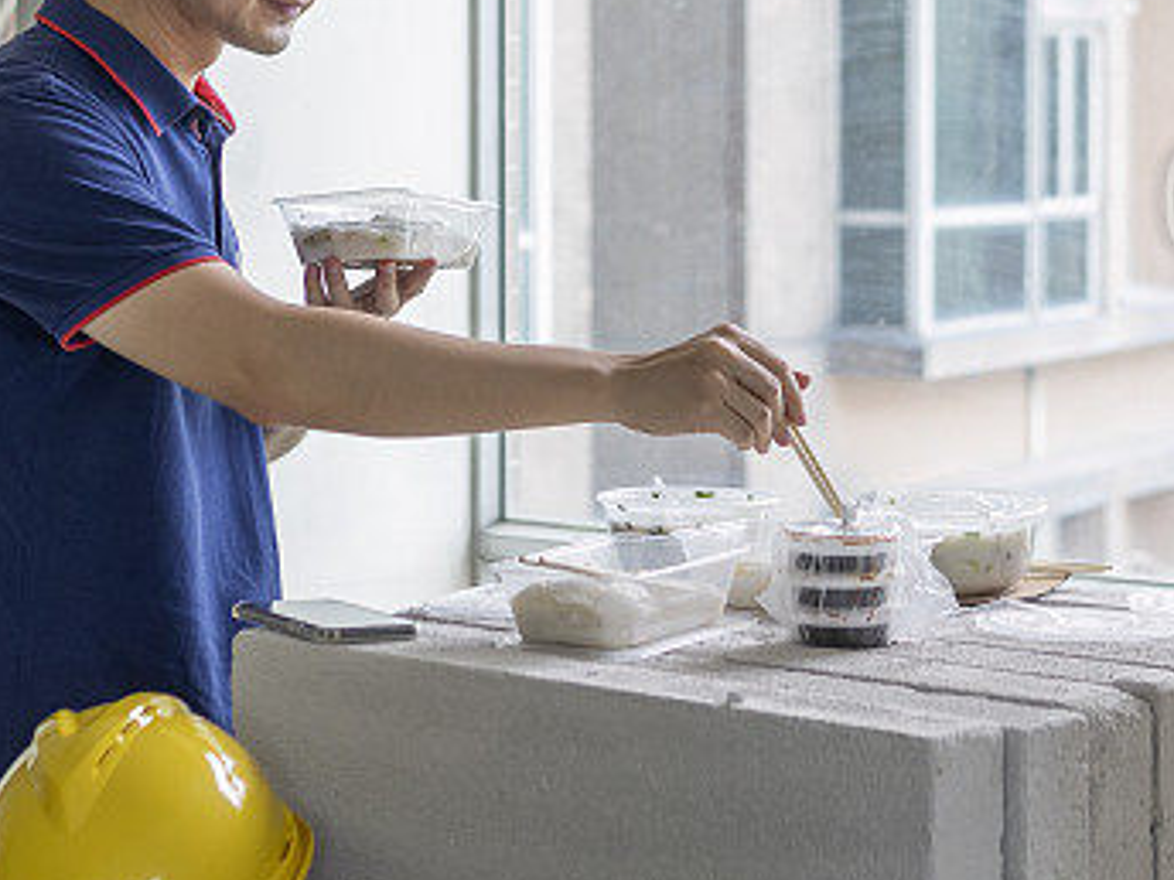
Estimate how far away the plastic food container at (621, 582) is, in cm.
177.7
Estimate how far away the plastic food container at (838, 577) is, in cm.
175.0
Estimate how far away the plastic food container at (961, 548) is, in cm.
192.4
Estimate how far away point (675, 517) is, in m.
1.955
